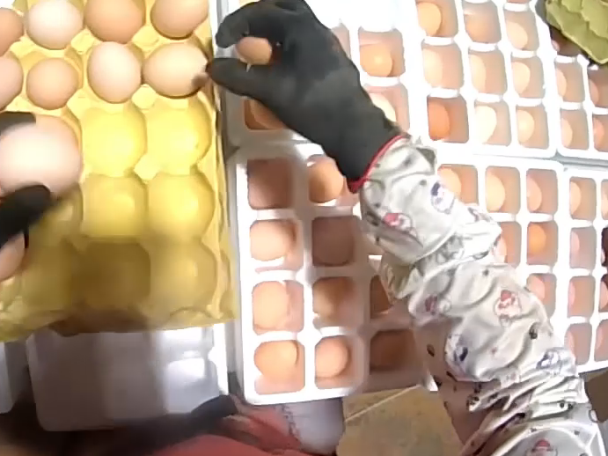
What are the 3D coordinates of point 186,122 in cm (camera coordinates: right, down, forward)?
(-8.8, -8.1, 40.3)

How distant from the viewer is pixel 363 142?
0.313 metres

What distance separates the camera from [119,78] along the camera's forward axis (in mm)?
374

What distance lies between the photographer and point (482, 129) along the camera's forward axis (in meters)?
0.559

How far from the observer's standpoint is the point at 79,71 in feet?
1.241

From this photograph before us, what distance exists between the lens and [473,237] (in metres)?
0.318

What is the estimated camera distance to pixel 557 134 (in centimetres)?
58.1

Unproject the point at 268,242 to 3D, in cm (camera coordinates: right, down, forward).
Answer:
(-3.4, 1.4, 52.4)

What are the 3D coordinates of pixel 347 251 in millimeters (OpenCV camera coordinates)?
(43, 23, 538)

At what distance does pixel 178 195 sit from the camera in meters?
0.399

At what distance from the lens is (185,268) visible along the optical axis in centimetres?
40.3

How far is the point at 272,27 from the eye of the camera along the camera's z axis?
0.324m
